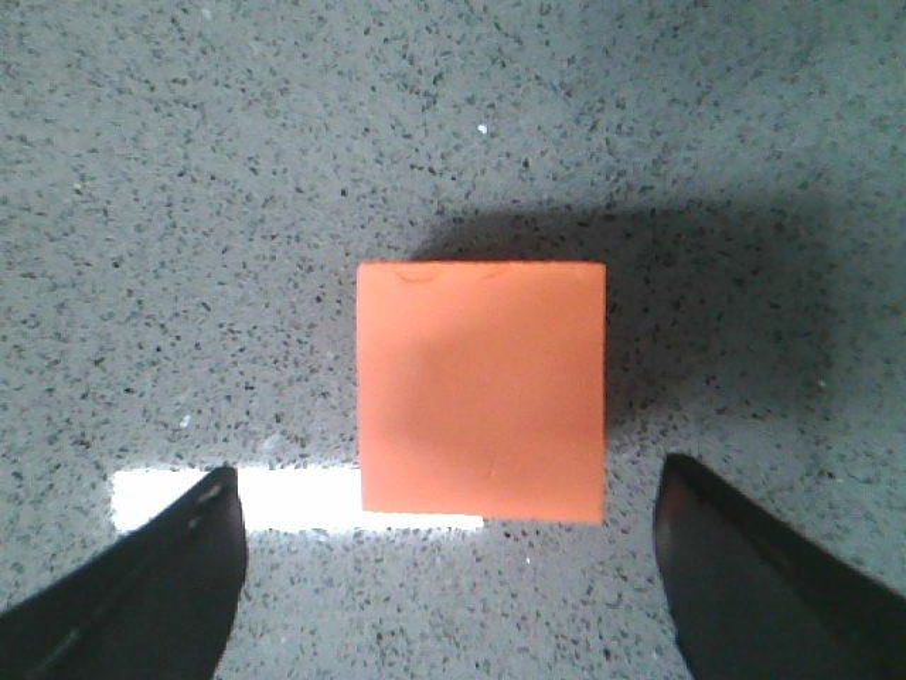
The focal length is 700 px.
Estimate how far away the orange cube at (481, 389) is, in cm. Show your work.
Actual size ≈ 6.0 cm
Edges: (481, 262), (481, 514)
Size in pixels = 514 - 262 = 252 px
Depth = focal length × actual size / size in pixels = 700 × 6.0 / 252 = 16.7 cm
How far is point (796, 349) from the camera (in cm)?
21.8
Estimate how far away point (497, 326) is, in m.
0.166
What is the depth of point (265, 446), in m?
0.232
